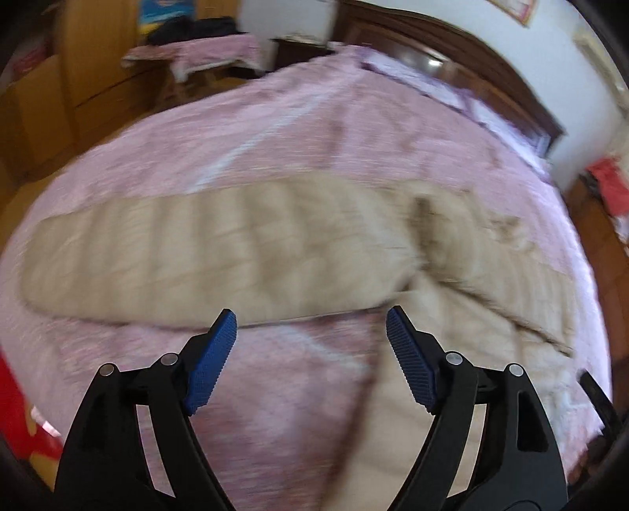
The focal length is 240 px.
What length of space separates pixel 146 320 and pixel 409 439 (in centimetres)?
20.8

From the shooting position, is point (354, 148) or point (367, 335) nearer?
point (367, 335)

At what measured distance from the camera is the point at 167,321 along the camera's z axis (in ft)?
0.458

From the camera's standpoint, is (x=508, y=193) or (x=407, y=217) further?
(x=508, y=193)

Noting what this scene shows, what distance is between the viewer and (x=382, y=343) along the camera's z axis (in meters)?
0.174

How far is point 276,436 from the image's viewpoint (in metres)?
0.121

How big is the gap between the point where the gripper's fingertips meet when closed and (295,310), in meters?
0.034

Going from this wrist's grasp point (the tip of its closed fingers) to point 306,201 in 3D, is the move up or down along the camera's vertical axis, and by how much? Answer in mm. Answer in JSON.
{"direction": "up", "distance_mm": 81}

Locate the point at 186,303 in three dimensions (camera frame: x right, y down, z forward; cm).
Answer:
(-8.8, 3.6, 14.9)

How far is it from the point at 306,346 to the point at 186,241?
12.6 cm

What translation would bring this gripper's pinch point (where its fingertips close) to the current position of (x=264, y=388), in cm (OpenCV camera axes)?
(-3.1, 5.6, 0.7)

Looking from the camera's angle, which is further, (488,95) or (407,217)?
(488,95)

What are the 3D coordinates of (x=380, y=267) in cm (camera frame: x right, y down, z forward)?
(5.2, 1.2, 17.5)

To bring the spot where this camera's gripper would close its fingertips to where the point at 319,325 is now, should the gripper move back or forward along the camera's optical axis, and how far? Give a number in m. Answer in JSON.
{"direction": "forward", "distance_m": 0.048}

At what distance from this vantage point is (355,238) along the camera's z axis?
7.50 inches

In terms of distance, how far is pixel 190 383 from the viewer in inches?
2.39

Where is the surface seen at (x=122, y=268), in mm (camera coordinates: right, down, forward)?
(-148, 13, 144)

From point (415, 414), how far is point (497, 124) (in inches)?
66.19

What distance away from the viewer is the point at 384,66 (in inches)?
39.04

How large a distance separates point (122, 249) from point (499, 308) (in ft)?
1.303

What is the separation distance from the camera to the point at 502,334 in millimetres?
199

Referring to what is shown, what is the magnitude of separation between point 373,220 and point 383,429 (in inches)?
6.77

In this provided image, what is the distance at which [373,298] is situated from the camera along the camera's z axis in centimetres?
16.5

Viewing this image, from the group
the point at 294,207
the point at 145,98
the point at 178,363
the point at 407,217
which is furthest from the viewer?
the point at 145,98

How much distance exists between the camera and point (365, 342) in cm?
17.7

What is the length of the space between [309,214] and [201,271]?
10.3cm

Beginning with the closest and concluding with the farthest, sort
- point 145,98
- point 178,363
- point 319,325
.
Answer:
point 178,363 < point 319,325 < point 145,98
